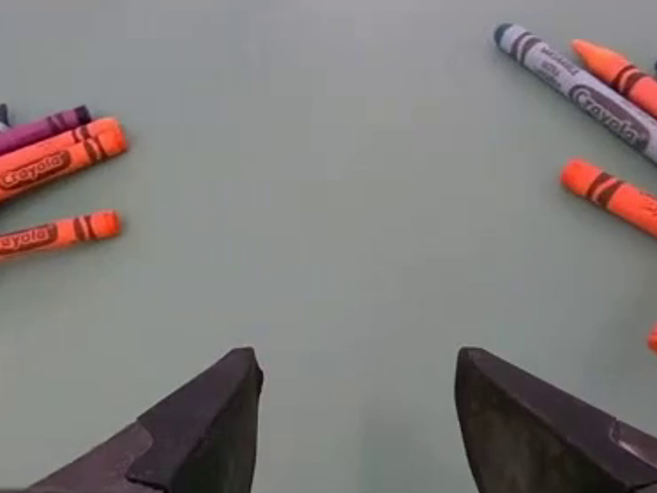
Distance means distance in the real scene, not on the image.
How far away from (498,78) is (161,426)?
169 millimetres

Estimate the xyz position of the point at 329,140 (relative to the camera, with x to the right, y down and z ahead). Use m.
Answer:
(0.000, -0.037, 0.201)

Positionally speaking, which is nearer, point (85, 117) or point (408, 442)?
point (408, 442)

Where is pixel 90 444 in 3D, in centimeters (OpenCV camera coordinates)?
(-7.2, 5.9, 16.6)

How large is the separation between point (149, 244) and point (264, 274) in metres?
0.046

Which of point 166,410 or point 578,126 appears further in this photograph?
point 578,126

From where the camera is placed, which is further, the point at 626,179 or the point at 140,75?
the point at 140,75

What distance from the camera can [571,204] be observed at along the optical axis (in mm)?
170

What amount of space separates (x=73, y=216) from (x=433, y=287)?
135 millimetres

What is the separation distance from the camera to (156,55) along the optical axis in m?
0.244

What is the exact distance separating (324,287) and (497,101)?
0.085m

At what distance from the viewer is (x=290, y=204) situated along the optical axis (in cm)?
19.2

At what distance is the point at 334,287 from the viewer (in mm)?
174

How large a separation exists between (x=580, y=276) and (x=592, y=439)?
99 millimetres

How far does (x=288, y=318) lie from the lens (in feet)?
0.564

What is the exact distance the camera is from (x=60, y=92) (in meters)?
0.247

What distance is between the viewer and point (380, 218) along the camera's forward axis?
0.182 m

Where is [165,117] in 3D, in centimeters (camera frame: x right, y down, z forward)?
(-6.4, -5.1, 22.5)

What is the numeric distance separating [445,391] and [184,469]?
0.337ft

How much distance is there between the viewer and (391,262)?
0.174m

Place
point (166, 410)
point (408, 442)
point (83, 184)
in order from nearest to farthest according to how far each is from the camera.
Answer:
point (166, 410) < point (408, 442) < point (83, 184)

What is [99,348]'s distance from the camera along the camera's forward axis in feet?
0.593

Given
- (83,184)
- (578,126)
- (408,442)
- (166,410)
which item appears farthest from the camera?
(83,184)
